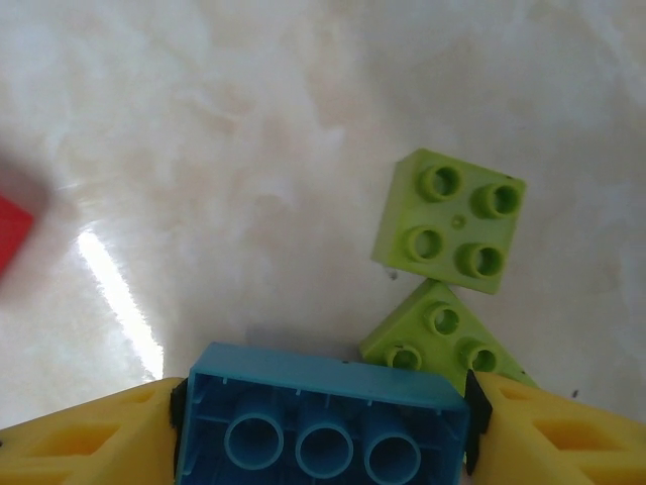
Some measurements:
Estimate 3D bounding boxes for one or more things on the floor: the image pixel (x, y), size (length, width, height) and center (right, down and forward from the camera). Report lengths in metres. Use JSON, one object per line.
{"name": "green toy brick", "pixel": [445, 218], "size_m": [0.033, 0.032, 0.020], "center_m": [0.034, -0.006, 0.112]}

